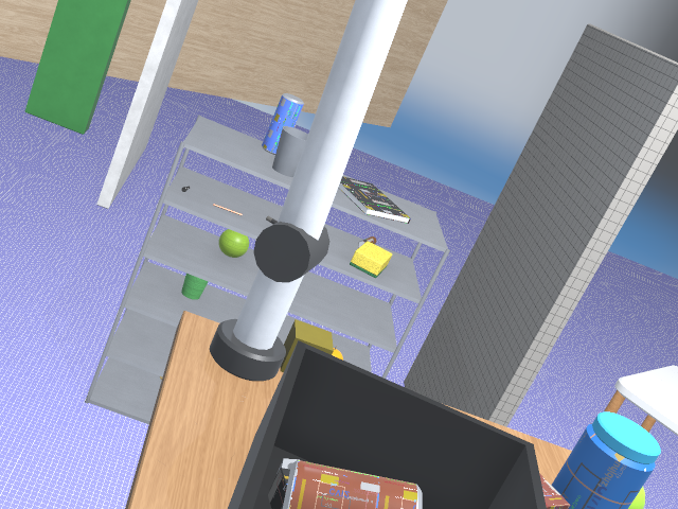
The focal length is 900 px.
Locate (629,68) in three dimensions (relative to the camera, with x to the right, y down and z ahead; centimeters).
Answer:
(66.6, -42.6, 207.9)

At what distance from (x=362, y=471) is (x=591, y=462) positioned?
24.9 centimetres

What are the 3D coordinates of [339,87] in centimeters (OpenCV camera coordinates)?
(0.0, -17.4, 93.8)

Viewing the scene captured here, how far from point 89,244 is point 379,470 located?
6.733ft

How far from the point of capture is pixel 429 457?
36.21 inches

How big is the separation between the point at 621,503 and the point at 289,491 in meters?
0.43

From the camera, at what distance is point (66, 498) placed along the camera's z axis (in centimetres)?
174.7

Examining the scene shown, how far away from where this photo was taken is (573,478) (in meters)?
0.99

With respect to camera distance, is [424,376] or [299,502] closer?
[299,502]

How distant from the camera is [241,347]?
3.369 feet

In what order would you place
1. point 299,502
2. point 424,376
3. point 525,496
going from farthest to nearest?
point 424,376
point 525,496
point 299,502

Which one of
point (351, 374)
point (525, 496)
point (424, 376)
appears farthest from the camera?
point (424, 376)

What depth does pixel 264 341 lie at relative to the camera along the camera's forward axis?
1.04 meters

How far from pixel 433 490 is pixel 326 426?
0.13 meters

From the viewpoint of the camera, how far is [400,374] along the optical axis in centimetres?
287.7

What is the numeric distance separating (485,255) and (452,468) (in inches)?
65.31

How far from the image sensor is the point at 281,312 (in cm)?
102.9

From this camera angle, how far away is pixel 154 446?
33.59 inches

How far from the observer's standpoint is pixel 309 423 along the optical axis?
0.92 m

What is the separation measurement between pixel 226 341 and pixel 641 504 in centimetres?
51.7

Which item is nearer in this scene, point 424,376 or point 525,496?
point 525,496

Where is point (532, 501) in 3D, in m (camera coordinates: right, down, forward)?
(0.175, 0.224, 0.821)
